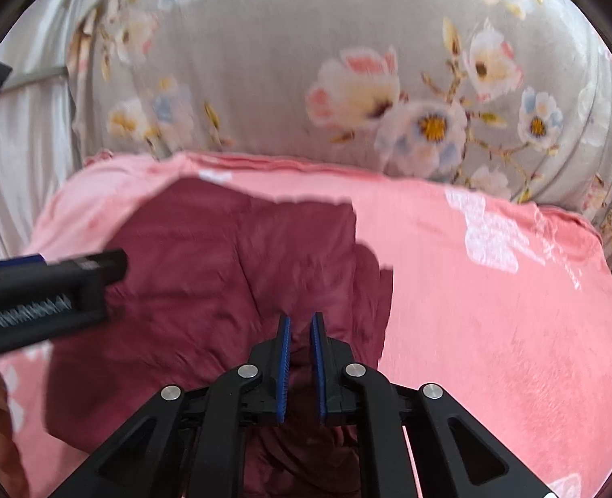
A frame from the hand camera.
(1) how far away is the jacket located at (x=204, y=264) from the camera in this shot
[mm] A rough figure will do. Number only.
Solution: 158
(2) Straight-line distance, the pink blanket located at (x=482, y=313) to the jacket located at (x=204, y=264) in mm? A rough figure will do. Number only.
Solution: 296
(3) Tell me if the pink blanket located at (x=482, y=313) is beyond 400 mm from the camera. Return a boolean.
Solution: False
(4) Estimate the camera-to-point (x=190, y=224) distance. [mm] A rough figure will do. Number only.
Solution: 193
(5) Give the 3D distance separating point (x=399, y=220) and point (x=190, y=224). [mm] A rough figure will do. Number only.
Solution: 324
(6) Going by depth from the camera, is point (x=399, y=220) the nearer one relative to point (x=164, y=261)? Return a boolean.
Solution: False
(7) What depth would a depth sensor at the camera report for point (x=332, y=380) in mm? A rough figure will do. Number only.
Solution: 72
